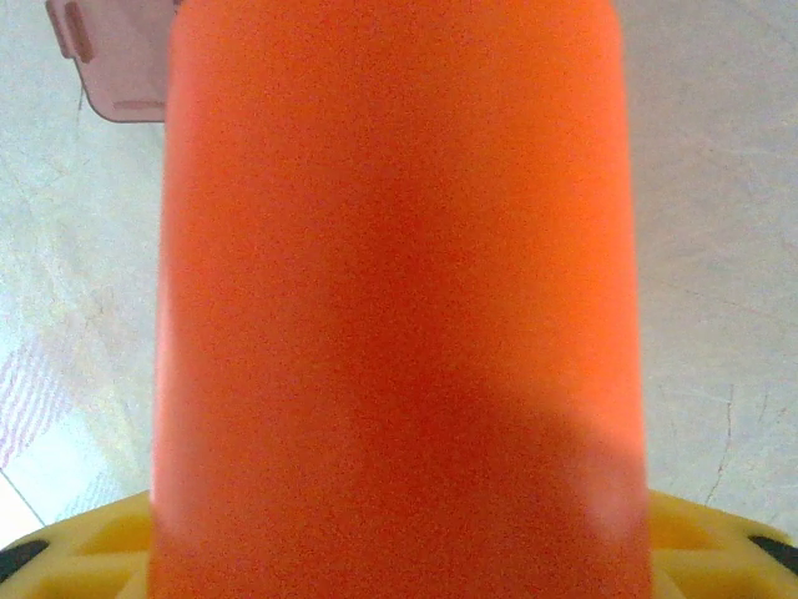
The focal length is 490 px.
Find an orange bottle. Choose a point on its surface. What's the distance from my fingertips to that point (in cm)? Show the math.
Where the fingertips would meet: pixel (396, 486), depth ≈ 9.3 cm
Orange bottle: pixel (400, 396), depth ≈ 4.7 cm
Ahead = object depth − fingertip depth = 4.7 − 9.3 = -4.6 cm
Right of the fingertips ≈ 0.0 cm
Down from the fingertips ≈ -2.6 cm
Total distance = √(ahead² + right² + down²) = √((-4.6)² + 0.0² + (-2.6)²) = 5.3 cm
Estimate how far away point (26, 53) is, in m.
0.14
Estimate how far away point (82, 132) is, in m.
0.15
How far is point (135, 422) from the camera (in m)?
0.25
